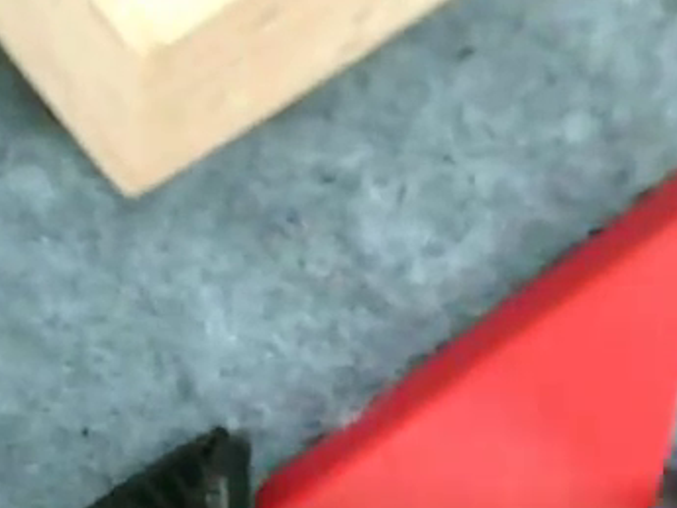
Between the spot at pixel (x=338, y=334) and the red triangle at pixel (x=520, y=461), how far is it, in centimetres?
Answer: About 2.6 centimetres
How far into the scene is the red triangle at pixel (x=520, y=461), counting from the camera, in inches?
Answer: About 4.1 inches
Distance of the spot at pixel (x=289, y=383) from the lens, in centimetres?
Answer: About 11.1 centimetres
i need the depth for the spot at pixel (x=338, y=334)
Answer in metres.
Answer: About 0.107 metres
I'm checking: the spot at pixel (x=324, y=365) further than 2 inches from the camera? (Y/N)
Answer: Y
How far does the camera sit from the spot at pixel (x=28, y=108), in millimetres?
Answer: About 96 millimetres
